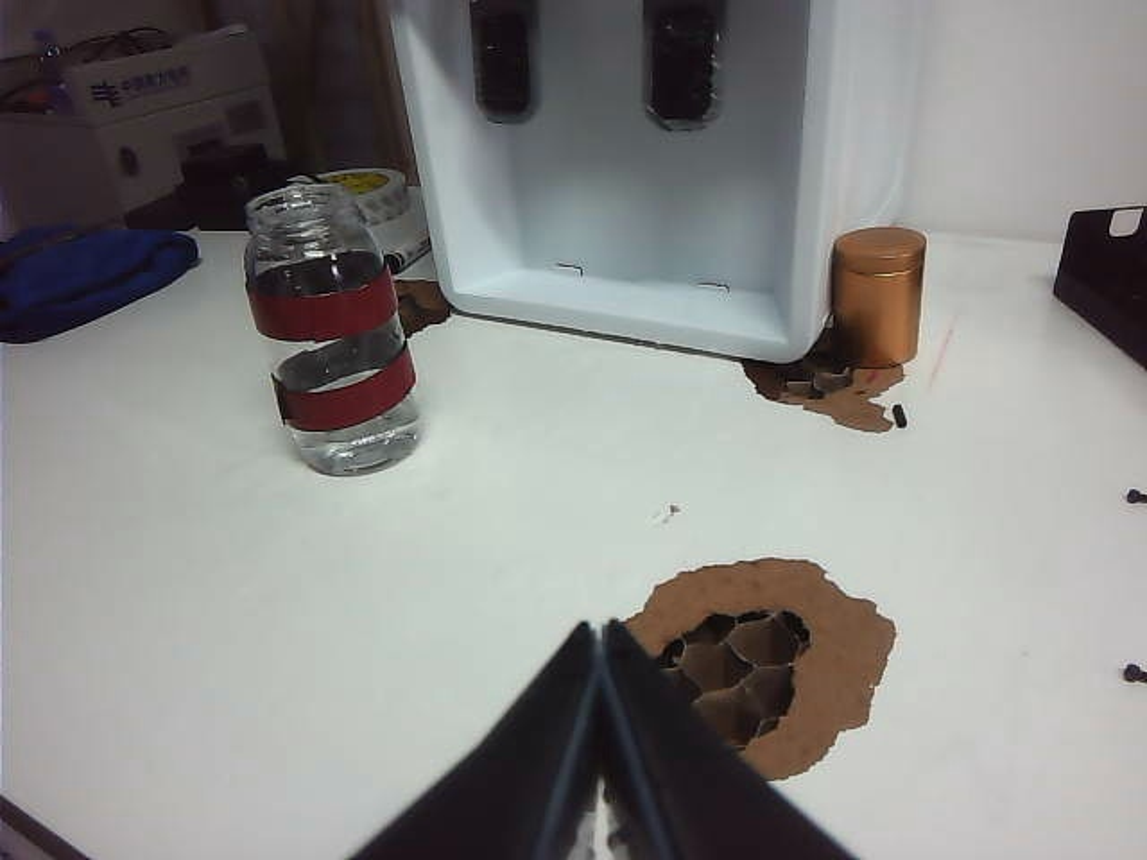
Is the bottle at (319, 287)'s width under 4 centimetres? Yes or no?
no

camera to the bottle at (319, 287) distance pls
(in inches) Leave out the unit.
14

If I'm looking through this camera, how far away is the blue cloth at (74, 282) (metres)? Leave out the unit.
0.62

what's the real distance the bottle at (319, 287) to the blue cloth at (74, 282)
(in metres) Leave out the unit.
0.39

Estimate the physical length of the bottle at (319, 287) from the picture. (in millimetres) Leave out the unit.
136

